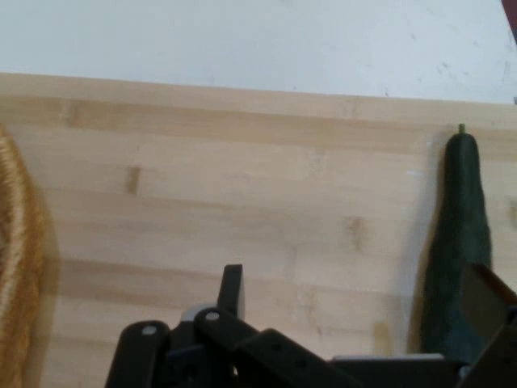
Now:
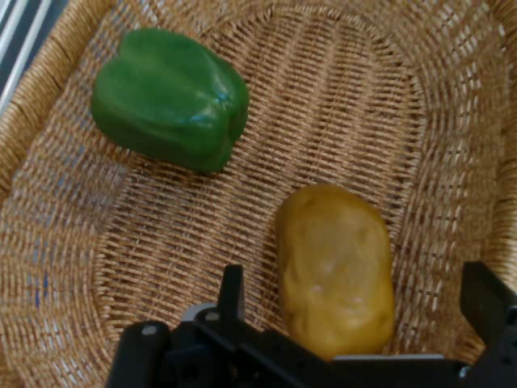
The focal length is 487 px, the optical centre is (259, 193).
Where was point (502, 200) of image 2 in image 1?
out of view
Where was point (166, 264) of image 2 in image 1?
out of view
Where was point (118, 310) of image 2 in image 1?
out of view
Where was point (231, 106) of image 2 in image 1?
out of view
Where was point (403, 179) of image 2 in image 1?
out of view
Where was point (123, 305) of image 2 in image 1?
out of view
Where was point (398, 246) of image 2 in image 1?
out of view
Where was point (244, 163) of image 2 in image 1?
out of view
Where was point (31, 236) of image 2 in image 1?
out of view
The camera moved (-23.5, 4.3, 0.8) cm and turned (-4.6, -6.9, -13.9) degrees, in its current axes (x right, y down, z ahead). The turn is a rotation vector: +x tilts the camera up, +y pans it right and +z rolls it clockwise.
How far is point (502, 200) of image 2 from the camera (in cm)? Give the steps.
Match in image 1: out of view, so can't triangulate
Depth by eye ≈ 23.3 cm
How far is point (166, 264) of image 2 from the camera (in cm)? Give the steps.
Match in image 1: out of view, so can't triangulate
Depth by eye ≈ 29.4 cm
